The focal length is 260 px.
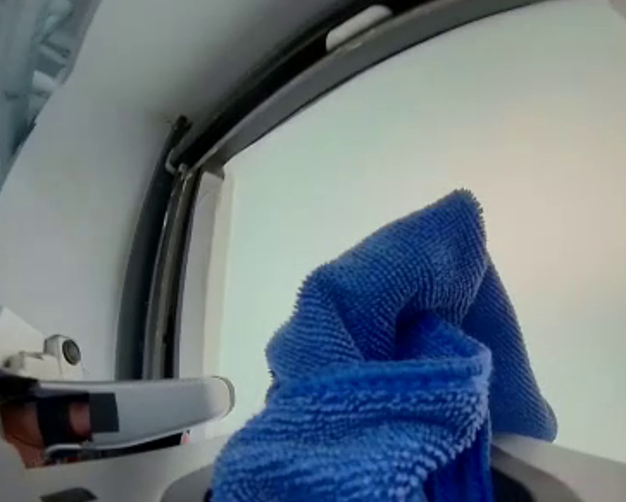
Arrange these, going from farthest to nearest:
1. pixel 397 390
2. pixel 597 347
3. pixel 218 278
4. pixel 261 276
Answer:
pixel 218 278, pixel 261 276, pixel 597 347, pixel 397 390

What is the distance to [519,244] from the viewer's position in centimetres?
16.5

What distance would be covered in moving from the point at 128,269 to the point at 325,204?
14.10 inches

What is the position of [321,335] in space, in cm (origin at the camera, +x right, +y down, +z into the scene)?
(0.2, 2.2, 6.6)

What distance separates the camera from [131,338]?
0.38m

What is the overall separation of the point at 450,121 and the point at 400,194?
3.78 inches

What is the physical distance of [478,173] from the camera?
20.4cm

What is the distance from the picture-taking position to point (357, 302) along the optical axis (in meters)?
0.07

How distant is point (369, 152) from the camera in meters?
0.30

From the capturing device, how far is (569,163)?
0.15 meters

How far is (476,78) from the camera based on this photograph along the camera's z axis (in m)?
0.23

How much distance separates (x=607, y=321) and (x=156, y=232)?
61.0 cm

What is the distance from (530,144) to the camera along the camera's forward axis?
0.582 ft

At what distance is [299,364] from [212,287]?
1.375 ft

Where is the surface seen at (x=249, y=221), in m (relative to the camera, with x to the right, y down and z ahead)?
(-0.102, -0.047, 0.425)

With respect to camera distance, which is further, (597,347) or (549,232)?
(549,232)

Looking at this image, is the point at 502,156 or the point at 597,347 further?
the point at 502,156
